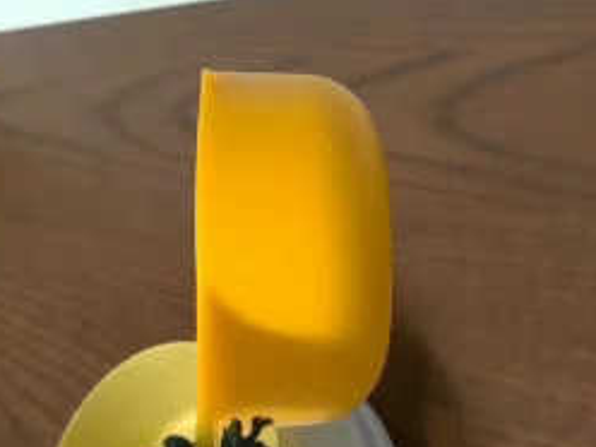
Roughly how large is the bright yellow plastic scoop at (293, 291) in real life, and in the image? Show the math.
Actual span ≈ 5.0 cm
Edge pixels: (293, 75), (293, 424)
Span in the image = 424 - 75 = 349 px
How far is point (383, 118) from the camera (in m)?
0.44
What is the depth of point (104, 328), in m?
0.50
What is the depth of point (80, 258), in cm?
55.3
